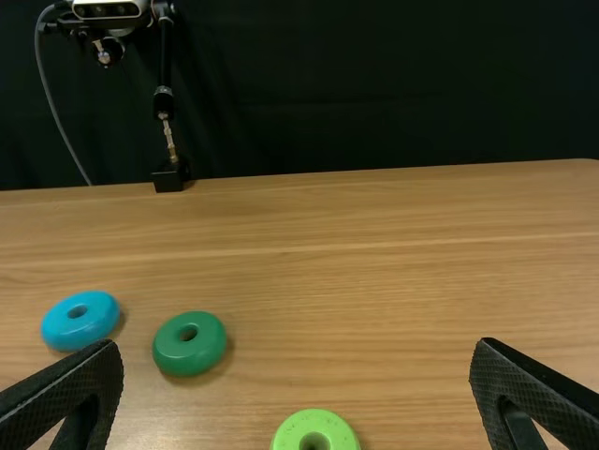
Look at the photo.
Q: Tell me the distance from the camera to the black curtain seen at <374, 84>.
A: It's about 0.660 m away.
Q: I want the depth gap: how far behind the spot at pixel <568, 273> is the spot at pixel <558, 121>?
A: 0.330 m more distance.
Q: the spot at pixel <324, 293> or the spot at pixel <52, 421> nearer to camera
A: That's the spot at pixel <52, 421>.
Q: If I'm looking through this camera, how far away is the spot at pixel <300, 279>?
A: The spot at pixel <300, 279> sits about 0.374 m away.
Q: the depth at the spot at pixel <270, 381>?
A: Roughly 0.271 m from the viewpoint.
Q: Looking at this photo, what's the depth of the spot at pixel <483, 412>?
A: About 0.088 m.
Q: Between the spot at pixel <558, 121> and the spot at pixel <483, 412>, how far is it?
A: Around 0.787 m, point to point.
